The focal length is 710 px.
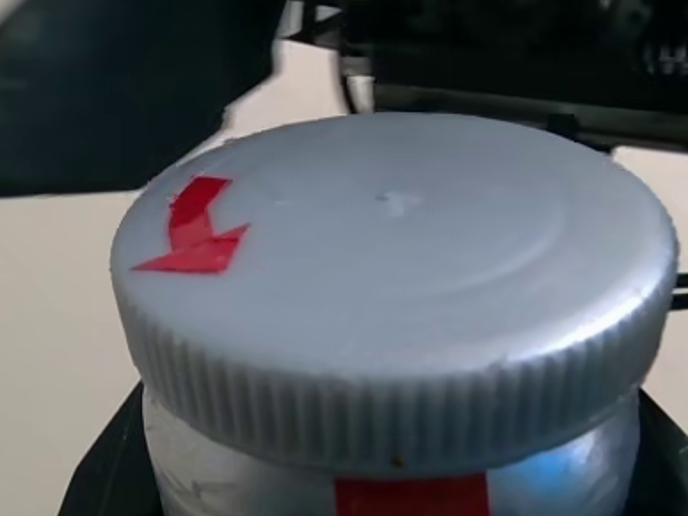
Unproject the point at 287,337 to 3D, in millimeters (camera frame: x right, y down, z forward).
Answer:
(-5, 7, 60)

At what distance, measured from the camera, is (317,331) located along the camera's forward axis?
0.197 feet

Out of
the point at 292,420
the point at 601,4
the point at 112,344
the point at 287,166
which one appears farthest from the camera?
the point at 112,344

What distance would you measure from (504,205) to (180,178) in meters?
0.039

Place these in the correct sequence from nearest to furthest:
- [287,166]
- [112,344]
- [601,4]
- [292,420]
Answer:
[292,420] < [287,166] < [601,4] < [112,344]

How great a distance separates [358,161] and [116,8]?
4.4 centimetres

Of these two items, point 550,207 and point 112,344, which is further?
point 112,344

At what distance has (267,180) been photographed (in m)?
0.084

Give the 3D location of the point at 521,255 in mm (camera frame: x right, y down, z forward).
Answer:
(18, 0, 71)

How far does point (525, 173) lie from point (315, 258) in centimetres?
3.0

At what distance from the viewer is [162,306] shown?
65 millimetres

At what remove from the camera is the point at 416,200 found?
80 millimetres

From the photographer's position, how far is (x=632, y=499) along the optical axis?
81mm

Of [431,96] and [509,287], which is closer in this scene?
[509,287]

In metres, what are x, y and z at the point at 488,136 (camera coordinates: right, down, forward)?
(0.019, -0.016, 0.093)

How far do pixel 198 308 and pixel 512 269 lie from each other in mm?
30

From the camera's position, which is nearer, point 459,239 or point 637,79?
point 459,239

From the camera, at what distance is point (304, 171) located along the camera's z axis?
0.086 m

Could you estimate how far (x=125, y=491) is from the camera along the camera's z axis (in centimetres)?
8.0

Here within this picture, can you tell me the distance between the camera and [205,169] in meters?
0.088

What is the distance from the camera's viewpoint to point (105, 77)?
0.103 meters

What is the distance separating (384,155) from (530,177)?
0.018 m
